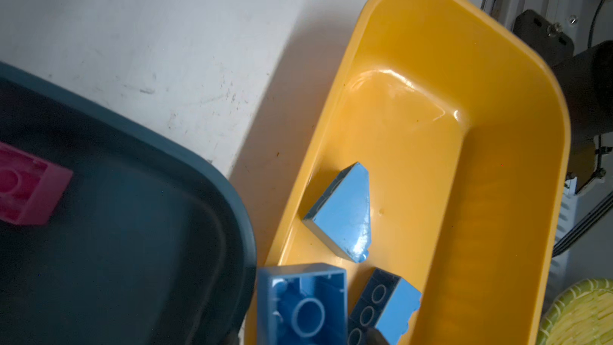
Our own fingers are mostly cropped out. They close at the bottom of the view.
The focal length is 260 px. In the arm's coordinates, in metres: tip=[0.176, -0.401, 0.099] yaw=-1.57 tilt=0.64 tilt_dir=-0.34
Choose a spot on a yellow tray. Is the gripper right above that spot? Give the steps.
Yellow tray: pixel (445, 108)
Where the gripper would land: (300, 343)
Offset right in the image ≈ 0.149 m
Offset up in the image ≈ 0.137 m
Image right, in the arm's axes = (cos(yaw), sin(yaw)) = (cos(-1.57), sin(-1.57)) = (0.001, -1.000)
Image up, in the arm's axes = (-sin(yaw), cos(yaw)) = (1.000, 0.001)
Move = offset right · image right + offset up · image up = 0.149 · (0.001, -1.000) + 0.137 · (1.000, 0.001) = (0.137, -0.149) m
Target = tip + move = (0.176, -0.401) + (0.137, -0.149) = (0.313, -0.550) m
Length of the move = √(0.137² + (-0.149)²) = 0.202 m
Lined up (within 0.02 m)? 0.202 ≥ 0.02, so no
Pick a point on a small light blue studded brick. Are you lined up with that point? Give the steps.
Small light blue studded brick: pixel (337, 218)
Where the gripper would land: (300, 343)
Offset right in the image ≈ 0.036 m
Offset up in the image ≈ 0.045 m
Image right, in the arm's axes = (cos(yaw), sin(yaw)) = (cos(-1.57), sin(-1.57)) = (0.001, -1.000)
Image up, in the arm's axes = (-sin(yaw), cos(yaw)) = (1.000, 0.001)
Move = offset right · image right + offset up · image up = 0.036 · (0.001, -1.000) + 0.045 · (1.000, 0.001) = (0.045, -0.036) m
Target = tip + move = (0.176, -0.401) + (0.045, -0.036) = (0.221, -0.437) m
Length of the move = √(0.045² + (-0.036)²) = 0.058 m
Lined up (within 0.02 m)? 0.058 ≥ 0.02, so no
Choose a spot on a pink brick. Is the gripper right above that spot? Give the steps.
Pink brick: pixel (11, 185)
Where the gripper would land: (300, 343)
Offset right in the image ≈ -0.134 m
Offset up in the image ≈ 0.060 m
Image right, in the arm's axes = (cos(yaw), sin(yaw)) = (cos(-1.57), sin(-1.57)) = (0.001, -1.000)
Image up, in the arm's axes = (-sin(yaw), cos(yaw)) = (1.000, 0.001)
Move = offset right · image right + offset up · image up = -0.134 · (0.001, -1.000) + 0.060 · (1.000, 0.001) = (0.060, 0.134) m
Target = tip + move = (0.176, -0.401) + (0.060, 0.134) = (0.236, -0.267) m
Length of the move = √(0.060² + 0.134²) = 0.147 m
Lined up (within 0.02 m)? 0.147 ≥ 0.02, so no
